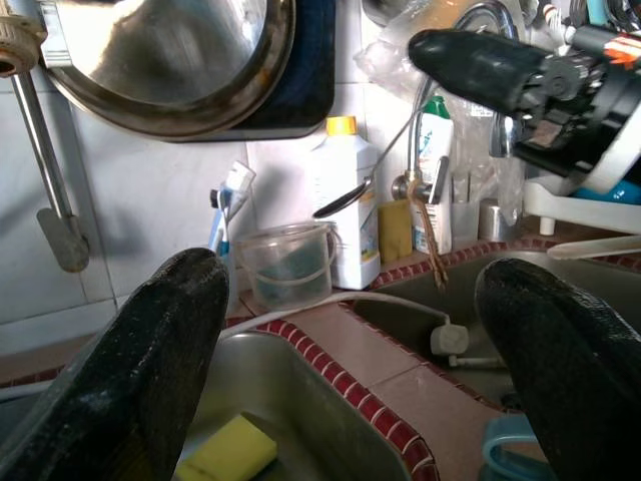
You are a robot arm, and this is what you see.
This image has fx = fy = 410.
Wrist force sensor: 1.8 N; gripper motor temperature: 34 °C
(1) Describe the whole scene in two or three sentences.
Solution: The view looks between two dark gripper fingers at a tiled counter with metal sink basins edged in red tiles. Bottles, a clear plastic container and other household items stand against the white tiled wall, with a large round metal item above them. A yellow sponge lies in the nearer basin, and a second black gripper reaches in from the upper right.
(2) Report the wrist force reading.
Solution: The wrist force reading is 1.8 N.
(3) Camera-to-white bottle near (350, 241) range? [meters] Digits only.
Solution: 0.525
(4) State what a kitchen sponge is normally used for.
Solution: It is normally used for scrubbing and washing dishes or surfaces.
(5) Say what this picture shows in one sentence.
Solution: A robot's black gripper fingers frame a cluttered kitchen sink area, with another robot gripper visible at the upper right.
